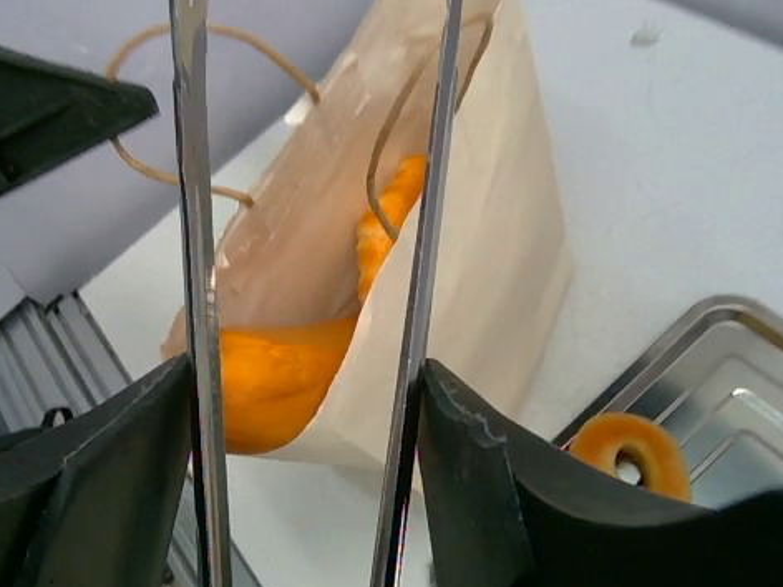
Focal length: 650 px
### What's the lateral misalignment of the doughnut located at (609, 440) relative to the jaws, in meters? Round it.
That's 0.21 m right.

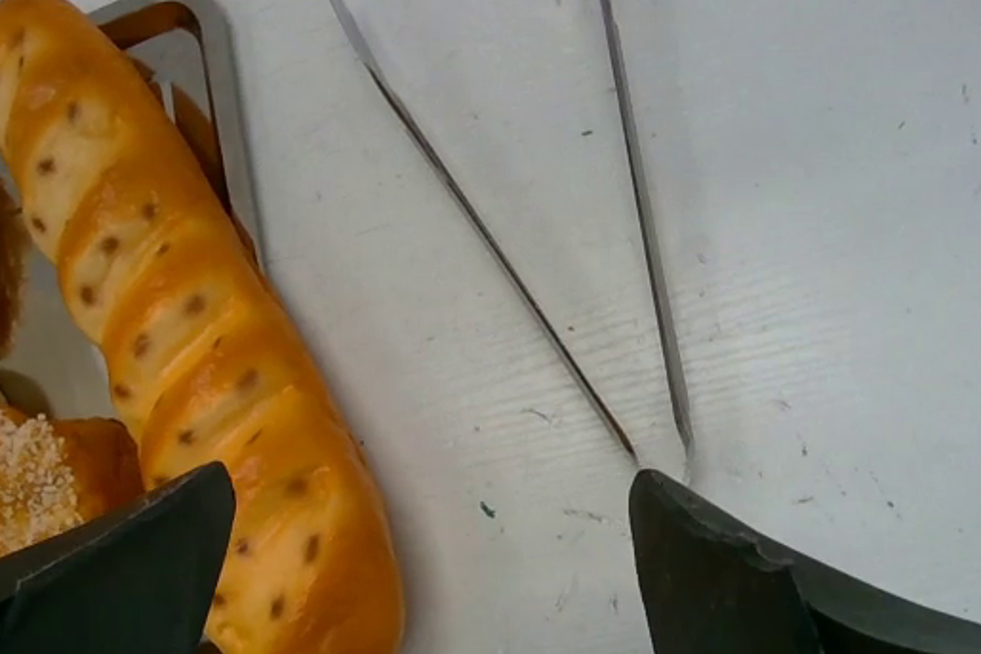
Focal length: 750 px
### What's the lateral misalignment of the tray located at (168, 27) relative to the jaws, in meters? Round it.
That's 0.15 m left.

